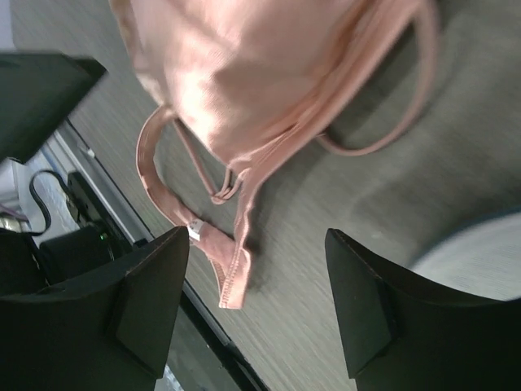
please estimate depth for the bag at (256, 75)
13.1 cm
Would the hand remain short of the strap at (426, 16) following a 2 cm forward move along its axis? Write 1 for yes and 0 for no.
1
Left/right offset of the strap at (426, 16) with respect to the end effector?
6.5 cm right
Is the gripper pointing at the bag at (256, 75) tightly enough, meaning within 3 cm? Write 1 for yes and 0 for no.
0
